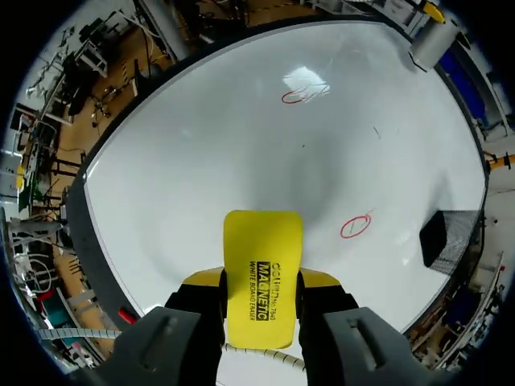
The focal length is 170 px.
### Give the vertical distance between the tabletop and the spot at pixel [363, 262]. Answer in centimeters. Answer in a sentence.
It's 0.0 cm up.

